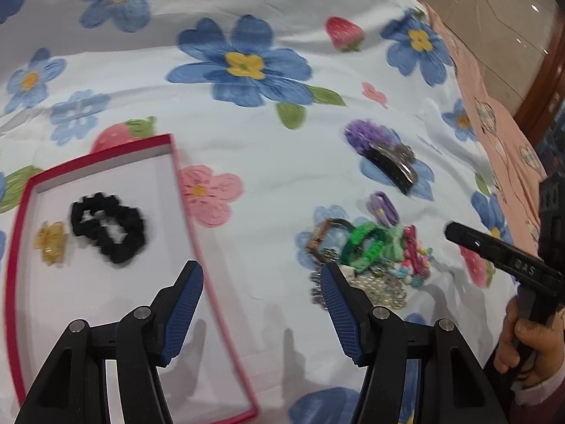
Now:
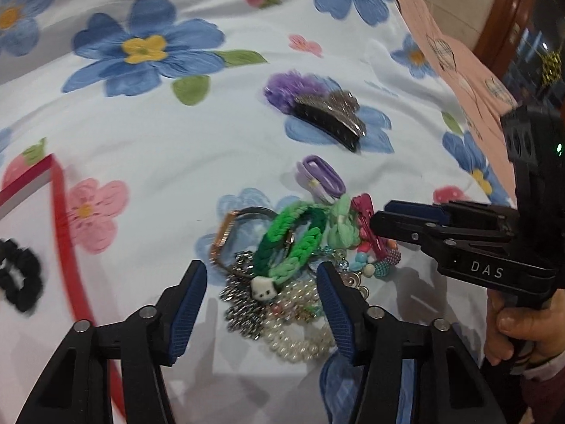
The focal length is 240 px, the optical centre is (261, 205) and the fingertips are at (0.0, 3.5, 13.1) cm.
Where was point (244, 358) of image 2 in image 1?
[324, 323]
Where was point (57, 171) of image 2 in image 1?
[173, 150]
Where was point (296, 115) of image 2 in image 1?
[368, 157]
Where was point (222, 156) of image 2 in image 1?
[317, 176]
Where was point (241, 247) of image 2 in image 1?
[327, 245]
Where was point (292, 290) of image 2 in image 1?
[361, 281]
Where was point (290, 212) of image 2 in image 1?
[364, 227]
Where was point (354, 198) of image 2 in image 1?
[405, 227]
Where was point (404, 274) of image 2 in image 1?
[431, 287]
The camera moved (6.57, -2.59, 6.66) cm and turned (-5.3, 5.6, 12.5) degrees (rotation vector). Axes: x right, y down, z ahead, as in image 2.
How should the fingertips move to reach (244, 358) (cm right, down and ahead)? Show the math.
Match in image 1: (324, 323)
Lens distortion: too large to triangulate
Depth ≈ 13.5 cm
Right of the camera ≈ -1.1 cm
Down from the camera ≈ 10.2 cm
From the fingertips = (right, down, depth) − fingertips = (-1.1, 10.2, 13.5) − (0.0, 3.5, 13.1) = (-1.1, 6.7, 0.4) cm
Between the fingers? no
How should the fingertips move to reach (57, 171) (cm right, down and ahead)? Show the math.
Match in image 1: (173, 150)
Lens distortion: too large to triangulate
Depth ≈ 17.3 cm
Right of the camera ≈ -20.3 cm
Down from the camera ≈ -3.4 cm
From the fingertips = (right, down, depth) − fingertips = (-20.3, -3.4, 17.3) − (0.0, 3.5, 13.1) = (-20.3, -6.9, 4.2) cm
Between the fingers? no
